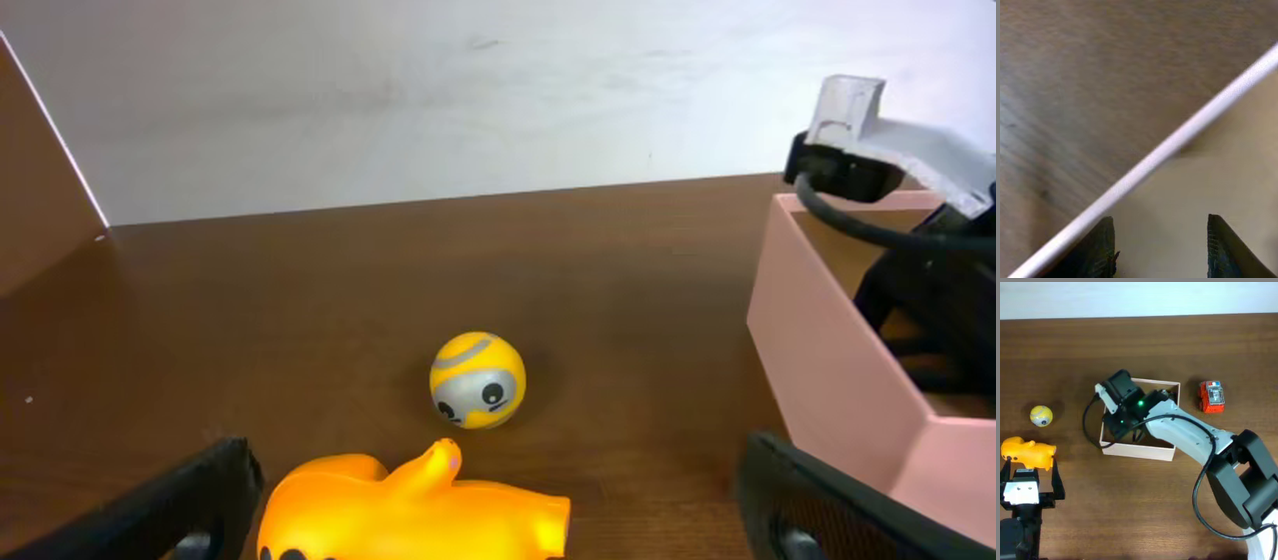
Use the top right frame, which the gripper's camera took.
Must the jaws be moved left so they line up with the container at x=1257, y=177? No.
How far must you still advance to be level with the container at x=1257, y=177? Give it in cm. 4.6
